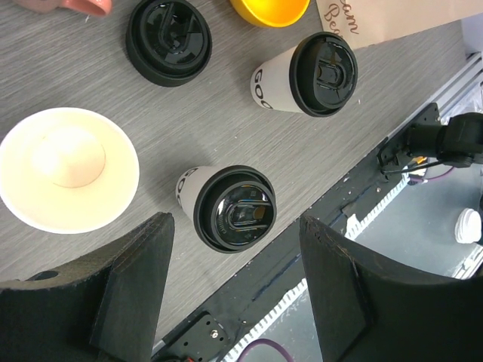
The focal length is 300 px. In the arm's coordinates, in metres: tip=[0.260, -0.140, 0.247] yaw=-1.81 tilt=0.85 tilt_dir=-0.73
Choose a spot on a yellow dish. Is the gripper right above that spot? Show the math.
Yellow dish: at (277, 18)
Spot straight below the gripper: (143, 172)
Gap right in the picture ≈ 0.158 m
Gap up in the picture ≈ 0.186 m
Picture right, in the arm's axes = (cos(yaw), sin(yaw)) = (cos(-1.81), sin(-1.81)) = (-0.237, -0.972)
Picture up, in the arm's axes = (-sin(yaw), cos(yaw)) = (0.972, -0.237)
Move = gap right * picture right + gap up * picture up = 0.158 * (-0.237, -0.972) + 0.186 * (0.972, -0.237) = (0.143, -0.198) m
Target = tip + move = (0.260, -0.140) + (0.143, -0.198) = (0.403, -0.338) m
Length of the move = sqrt(0.143^2 + (-0.198)^2) = 0.244 m
Lined up (within 0.02 m)? 0.244 >= 0.02, so no
